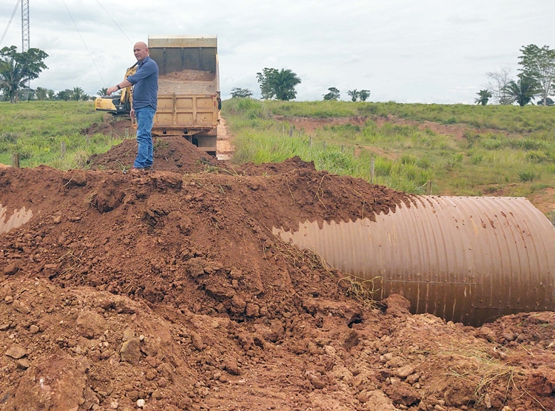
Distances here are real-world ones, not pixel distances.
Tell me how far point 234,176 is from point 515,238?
3280 millimetres

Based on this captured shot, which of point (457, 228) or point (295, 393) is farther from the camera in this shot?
point (457, 228)

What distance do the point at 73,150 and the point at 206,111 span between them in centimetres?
608

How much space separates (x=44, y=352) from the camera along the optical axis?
263cm

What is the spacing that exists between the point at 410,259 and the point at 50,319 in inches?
133

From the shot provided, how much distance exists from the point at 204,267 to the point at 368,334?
1528mm

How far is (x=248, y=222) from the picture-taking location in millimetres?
4691

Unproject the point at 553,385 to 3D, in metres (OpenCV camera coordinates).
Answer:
(1.55, 1.02, 2.57)

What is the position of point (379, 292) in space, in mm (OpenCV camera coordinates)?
(1053, 893, 4691)

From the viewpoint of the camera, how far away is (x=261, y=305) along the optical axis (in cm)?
405

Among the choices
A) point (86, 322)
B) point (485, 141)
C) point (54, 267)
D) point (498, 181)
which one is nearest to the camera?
point (86, 322)

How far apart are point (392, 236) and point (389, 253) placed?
20 centimetres

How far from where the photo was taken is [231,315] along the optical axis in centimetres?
394

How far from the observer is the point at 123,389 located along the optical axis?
2.51 m

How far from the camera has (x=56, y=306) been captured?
2.99m

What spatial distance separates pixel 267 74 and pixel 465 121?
25.1 m

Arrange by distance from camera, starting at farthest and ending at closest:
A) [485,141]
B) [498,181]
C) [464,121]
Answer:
[464,121] > [485,141] > [498,181]

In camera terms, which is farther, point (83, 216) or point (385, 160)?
point (385, 160)

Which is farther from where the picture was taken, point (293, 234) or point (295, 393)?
point (293, 234)

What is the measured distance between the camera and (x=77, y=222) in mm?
4703

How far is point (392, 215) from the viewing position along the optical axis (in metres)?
5.06

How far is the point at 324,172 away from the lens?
5473mm

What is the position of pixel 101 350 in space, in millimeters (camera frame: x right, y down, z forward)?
(-1049, 860, 2715)
